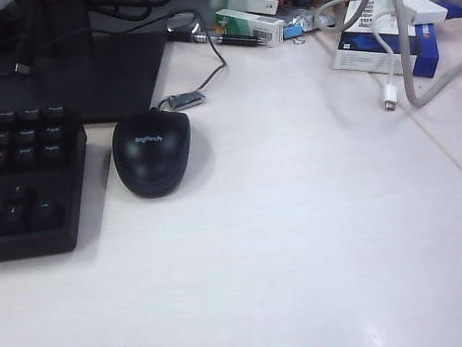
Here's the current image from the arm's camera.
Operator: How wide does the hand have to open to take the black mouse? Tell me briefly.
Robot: Just about 5.7 cm.
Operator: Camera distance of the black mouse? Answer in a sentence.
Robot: The depth is 32.8 cm.
